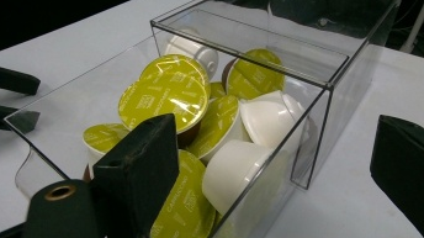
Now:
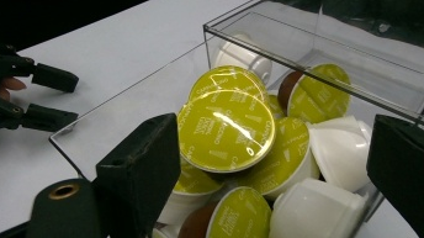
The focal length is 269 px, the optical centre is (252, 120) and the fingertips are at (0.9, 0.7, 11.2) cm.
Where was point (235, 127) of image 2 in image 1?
[172, 102]
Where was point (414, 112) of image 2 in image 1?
[324, 81]
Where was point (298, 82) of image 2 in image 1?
[233, 65]
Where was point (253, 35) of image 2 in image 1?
[200, 29]
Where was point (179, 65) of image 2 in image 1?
[130, 57]
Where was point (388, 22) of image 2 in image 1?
[327, 17]
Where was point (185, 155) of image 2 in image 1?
[127, 126]
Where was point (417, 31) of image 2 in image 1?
[350, 23]
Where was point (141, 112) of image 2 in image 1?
[99, 103]
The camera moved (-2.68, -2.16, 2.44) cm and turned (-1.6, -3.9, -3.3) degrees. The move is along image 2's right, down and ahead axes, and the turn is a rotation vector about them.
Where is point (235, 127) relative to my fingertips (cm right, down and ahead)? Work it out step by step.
Same point in image 1: (172, 102)
Lens distortion: small
With the camera's turn undone = (172, 102) rotated by (1.6, 3.9, 3.3) degrees = (193, 91)
Parallax in x = 193 - 235 = -42 px
Pixels from centre = 193 - 252 = -59 px
Depth = (focal length * move right - pixels from centre * move ahead) / parallax = (269 * (-2.68) - (-59) * 2.44) / (-42) = (-720.92 - (-143.96)) / (-42) = -576.96 / (-42) = 13.7 cm
Right of the camera = (x - centre x) * depth / focal length = (235 - 252) * 13.7 / 269 = -0.9 cm
Down from the camera = (y - centre y) * depth / focal length = (127 - 120) * 13.7 / 269 = 0.4 cm
From the fingertips = (right, down, depth) - fingertips = (-0.9, 0.4, 13.7) - (0.9, 0.7, 11.2) = (-1.8, -0.3, 2.5) cm
Between the fingers? no
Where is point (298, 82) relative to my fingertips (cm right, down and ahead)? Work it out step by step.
Same point in image 1: (233, 65)
Lens distortion: small
With the camera's turn undone = (233, 65) rotated by (1.6, 3.9, 3.3) degrees = (255, 57)
Parallax in x = 255 - 298 = -43 px
Pixels from centre = 255 - 252 = 3 px
Depth = (focal length * move right - pixels from centre * move ahead) / parallax = (269 * (-2.68) - 3 * 2.44) / (-43) = (-720.92 - 7.32) / (-43) = -728.24 / (-43) = 16.9 cm
Right of the camera = (x - centre x) * depth / focal length = (298 - 252) * 16.9 / 269 = 2.9 cm
Down from the camera = (y - centre y) * depth / focal length = (82 - 120) * 16.9 / 269 = -2.4 cm
From the fingertips = (right, down, depth) - fingertips = (2.9, -2.4, 16.9) - (0.9, 0.7, 11.2) = (2.0, -3.1, 5.7) cm
Between the fingers? no
